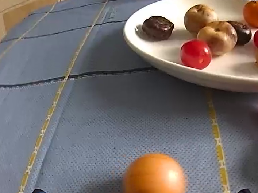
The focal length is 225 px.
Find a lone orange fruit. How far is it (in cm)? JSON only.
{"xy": [154, 190], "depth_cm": 12.1}
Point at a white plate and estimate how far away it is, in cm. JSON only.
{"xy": [231, 77], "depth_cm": 15.9}
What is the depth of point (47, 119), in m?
0.213
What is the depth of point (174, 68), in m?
0.179
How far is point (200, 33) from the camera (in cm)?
22.3
